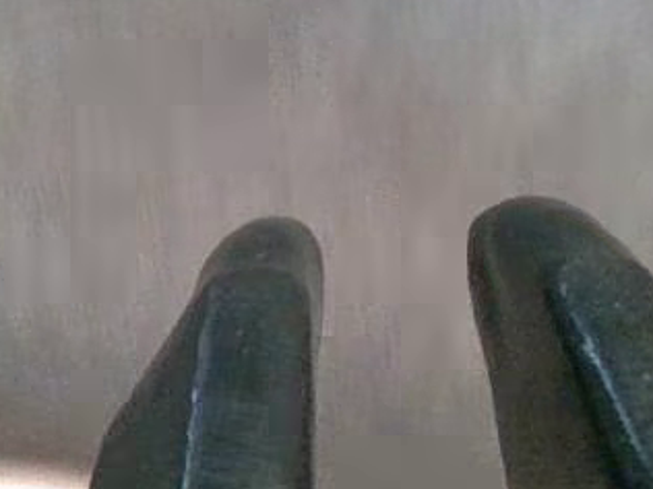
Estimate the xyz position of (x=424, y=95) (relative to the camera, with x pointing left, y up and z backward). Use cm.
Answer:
(-4.0, 6.1, -34.4)

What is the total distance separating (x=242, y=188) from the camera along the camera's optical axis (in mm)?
332

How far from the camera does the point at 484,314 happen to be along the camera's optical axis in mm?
93

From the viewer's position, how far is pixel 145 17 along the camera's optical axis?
355 millimetres

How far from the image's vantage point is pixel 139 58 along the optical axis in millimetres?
348

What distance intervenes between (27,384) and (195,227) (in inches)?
3.85

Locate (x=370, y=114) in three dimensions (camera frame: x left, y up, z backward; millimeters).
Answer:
(-18, 53, -340)

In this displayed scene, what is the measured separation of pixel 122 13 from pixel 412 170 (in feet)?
0.468

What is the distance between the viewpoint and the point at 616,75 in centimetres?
35.3

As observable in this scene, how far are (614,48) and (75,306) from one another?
0.247 metres

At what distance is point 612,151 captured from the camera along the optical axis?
0.343 metres

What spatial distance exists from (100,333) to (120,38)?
0.414 ft

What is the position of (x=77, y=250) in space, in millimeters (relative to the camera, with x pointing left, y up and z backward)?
(100, -2, -329)

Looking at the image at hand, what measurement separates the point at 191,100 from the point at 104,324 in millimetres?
99

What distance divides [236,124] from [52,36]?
93 millimetres

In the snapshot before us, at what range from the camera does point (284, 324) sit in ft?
0.226

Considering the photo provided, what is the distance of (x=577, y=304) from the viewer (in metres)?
0.070

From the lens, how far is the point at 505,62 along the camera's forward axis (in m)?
0.351
